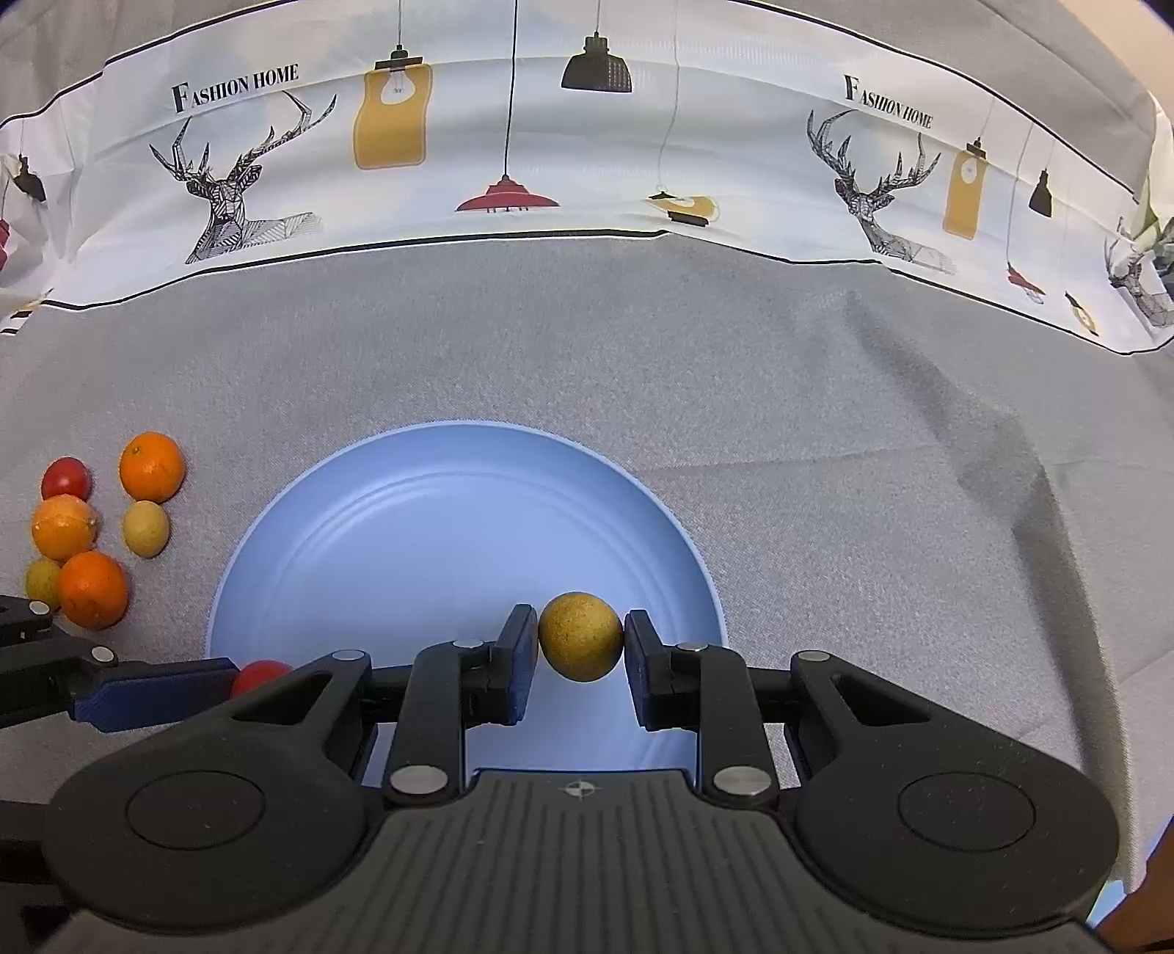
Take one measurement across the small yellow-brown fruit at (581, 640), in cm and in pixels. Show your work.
Actual size ≈ 2.3 cm
Edge pixels: (581, 592), (581, 682)
Size in the image = 682 − 592 = 90 px
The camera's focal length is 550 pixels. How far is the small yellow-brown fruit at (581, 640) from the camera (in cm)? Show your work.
Depth = focal length × actual size / size in the image = 550 × 2.3 / 90 = 14.1 cm
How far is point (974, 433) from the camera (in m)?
0.29
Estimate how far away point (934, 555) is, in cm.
25.8
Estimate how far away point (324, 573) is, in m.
0.21
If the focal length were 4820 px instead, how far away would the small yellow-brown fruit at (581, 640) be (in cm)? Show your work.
Depth = focal length × actual size / size in the image = 4820 × 2.3 / 90 = 123.2 cm
